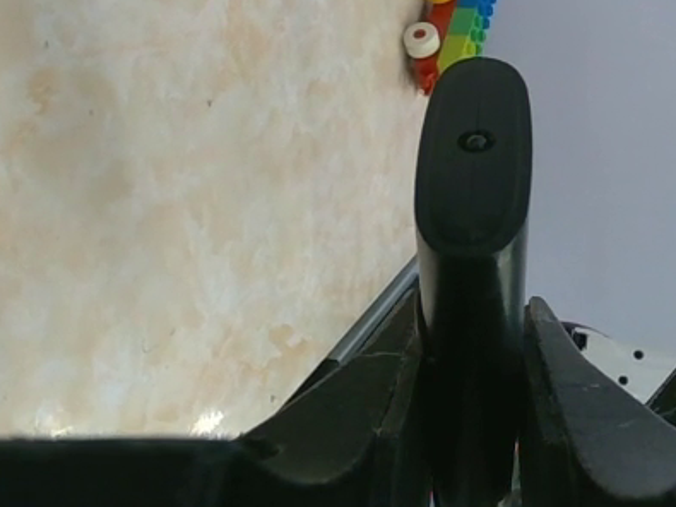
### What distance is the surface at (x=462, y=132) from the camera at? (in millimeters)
102 millimeters.

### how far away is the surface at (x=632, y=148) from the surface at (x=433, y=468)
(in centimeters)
70.2 centimeters.

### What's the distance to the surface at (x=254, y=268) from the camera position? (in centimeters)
40.6 centimeters.

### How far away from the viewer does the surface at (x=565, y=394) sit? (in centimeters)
9.4 centimeters.

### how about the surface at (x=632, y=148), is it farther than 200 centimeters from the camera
Nope.

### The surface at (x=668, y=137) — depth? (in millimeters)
727 millimeters.

